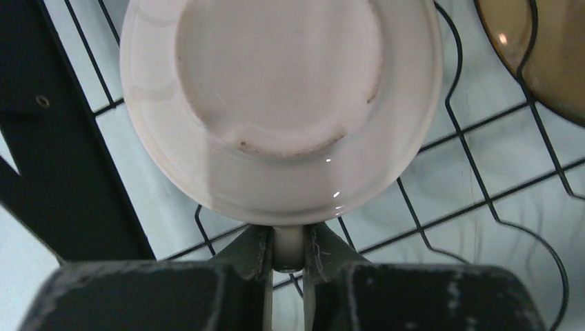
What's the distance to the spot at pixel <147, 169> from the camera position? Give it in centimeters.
17.1 cm
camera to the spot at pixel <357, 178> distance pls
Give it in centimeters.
9.3 cm
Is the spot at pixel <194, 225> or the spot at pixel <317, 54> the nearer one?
the spot at pixel <317, 54>
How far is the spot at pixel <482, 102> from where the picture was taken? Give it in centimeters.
14.5 cm
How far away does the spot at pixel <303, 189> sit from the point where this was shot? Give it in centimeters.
9.1 cm
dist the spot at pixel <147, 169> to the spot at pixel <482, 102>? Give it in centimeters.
18.3 cm
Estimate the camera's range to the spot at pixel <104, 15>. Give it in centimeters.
15.9 cm
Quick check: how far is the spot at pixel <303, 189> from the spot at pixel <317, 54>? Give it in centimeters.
3.9 cm
